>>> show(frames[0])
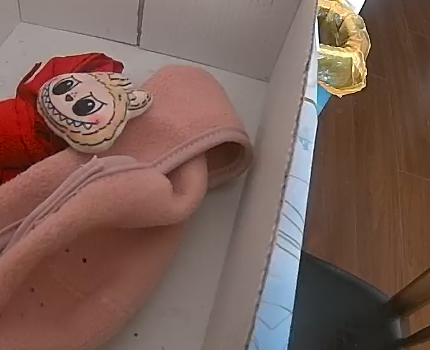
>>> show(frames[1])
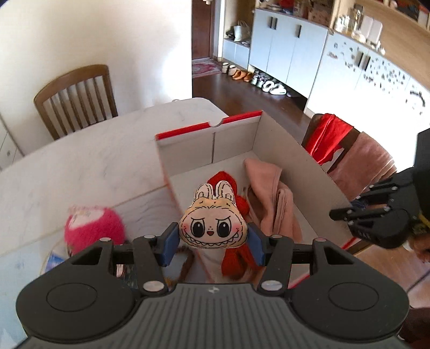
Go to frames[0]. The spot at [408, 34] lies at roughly 1.83 metres from the camera.
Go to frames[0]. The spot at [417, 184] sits 1.34 metres from the camera.
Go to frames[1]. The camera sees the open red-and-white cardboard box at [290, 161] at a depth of 0.34 metres.
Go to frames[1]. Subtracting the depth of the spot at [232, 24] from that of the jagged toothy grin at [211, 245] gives -2.16 metres.
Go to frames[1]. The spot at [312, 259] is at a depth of 0.08 metres.
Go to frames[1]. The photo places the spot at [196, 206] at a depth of 0.14 metres.
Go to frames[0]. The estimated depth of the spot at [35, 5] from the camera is 0.33 metres.
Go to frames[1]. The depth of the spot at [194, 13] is 2.11 metres.
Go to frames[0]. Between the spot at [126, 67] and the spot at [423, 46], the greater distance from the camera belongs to the spot at [423, 46].
